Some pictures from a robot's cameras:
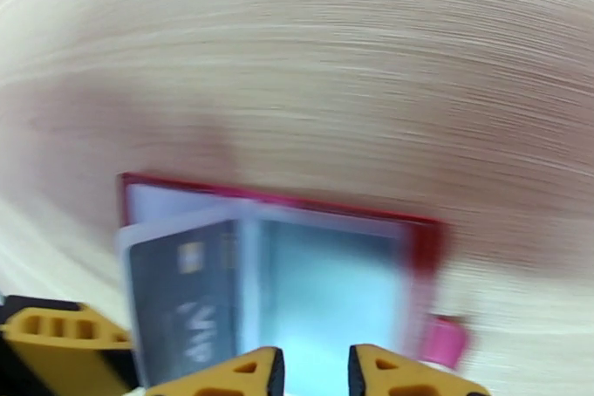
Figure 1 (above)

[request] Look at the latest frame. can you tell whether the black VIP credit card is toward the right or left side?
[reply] Left.
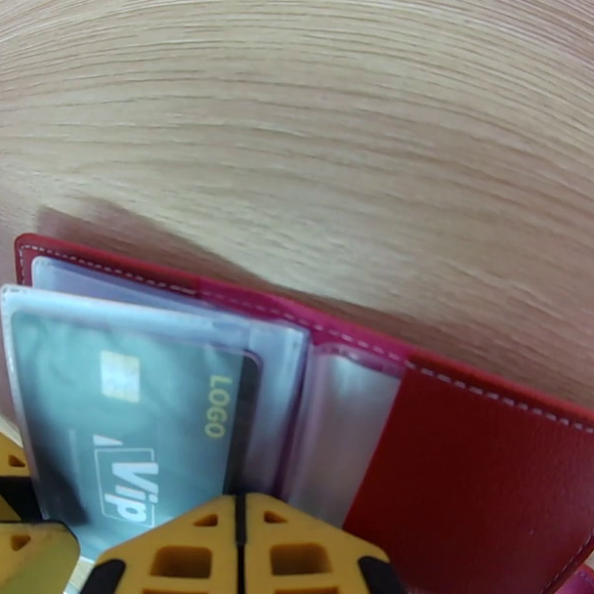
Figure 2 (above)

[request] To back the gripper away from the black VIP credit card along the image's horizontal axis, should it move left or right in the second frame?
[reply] Right.
